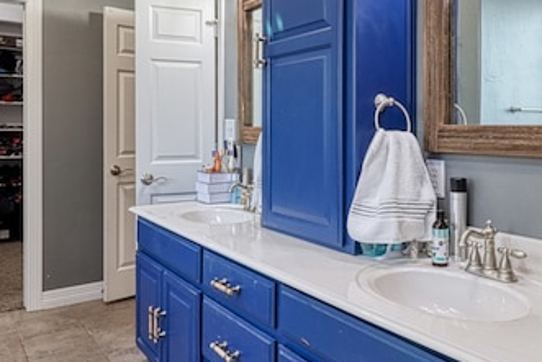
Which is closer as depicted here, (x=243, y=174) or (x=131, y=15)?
(x=243, y=174)

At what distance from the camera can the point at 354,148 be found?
1591mm

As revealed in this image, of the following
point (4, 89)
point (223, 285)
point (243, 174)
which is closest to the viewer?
point (223, 285)

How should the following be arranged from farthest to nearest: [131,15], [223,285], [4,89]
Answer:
[4,89]
[131,15]
[223,285]

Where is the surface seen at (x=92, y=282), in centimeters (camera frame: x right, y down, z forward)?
(-125, 73, 388)

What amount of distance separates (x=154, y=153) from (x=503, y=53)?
2.24m

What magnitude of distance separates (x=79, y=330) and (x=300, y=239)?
6.67ft

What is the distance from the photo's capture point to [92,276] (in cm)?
388

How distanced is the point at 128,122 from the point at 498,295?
2998mm

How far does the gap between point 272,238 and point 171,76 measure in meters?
1.67

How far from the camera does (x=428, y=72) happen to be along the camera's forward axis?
5.28ft

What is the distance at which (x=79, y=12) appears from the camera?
3.77 meters

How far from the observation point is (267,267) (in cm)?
151

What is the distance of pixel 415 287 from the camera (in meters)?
1.43

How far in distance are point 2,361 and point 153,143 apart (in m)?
1.40

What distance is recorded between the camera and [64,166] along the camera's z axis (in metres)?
3.76

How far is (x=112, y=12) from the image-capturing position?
3.65 m

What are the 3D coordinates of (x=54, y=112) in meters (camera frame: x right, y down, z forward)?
(-1.44, -0.47, 3.72)

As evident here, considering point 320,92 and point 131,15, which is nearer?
point 320,92

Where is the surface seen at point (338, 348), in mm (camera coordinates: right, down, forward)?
(163, 399, 1219)

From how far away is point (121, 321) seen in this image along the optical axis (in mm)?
3412

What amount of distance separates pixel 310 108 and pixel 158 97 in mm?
1670

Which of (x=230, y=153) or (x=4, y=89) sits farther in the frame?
(x=4, y=89)
